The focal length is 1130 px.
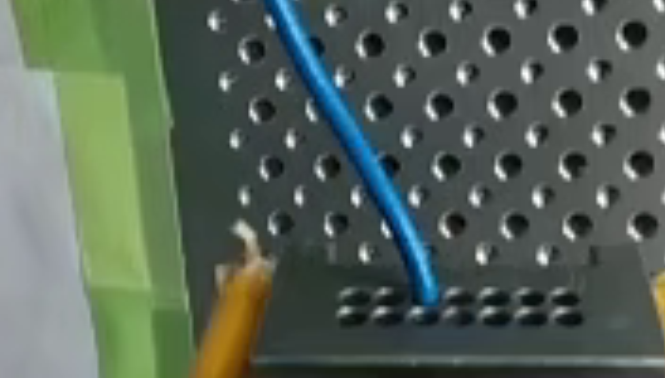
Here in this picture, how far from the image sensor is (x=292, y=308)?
11.4 centimetres

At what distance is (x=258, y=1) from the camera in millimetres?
356

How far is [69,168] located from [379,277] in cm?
30.4

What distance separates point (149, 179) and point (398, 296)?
0.289m

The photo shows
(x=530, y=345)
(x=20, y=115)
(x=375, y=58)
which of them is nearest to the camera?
(x=530, y=345)

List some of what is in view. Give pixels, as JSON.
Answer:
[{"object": "blue cable", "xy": [289, 32]}]

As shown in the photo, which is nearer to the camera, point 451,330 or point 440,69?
point 451,330

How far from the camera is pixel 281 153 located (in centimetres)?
37.3

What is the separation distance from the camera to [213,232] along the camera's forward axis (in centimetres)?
39.4

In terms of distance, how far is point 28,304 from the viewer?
43.9 cm

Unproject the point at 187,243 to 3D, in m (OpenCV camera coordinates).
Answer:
(-0.050, 0.019, 0.400)

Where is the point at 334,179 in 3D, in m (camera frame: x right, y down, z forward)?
(0.001, -0.003, 0.370)

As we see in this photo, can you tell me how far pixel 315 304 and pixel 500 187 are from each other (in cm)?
24.2

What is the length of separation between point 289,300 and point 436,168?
244 millimetres

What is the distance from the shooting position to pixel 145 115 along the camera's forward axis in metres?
0.386

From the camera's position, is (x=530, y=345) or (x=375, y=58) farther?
(x=375, y=58)

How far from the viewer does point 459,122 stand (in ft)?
1.140

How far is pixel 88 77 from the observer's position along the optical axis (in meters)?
0.389
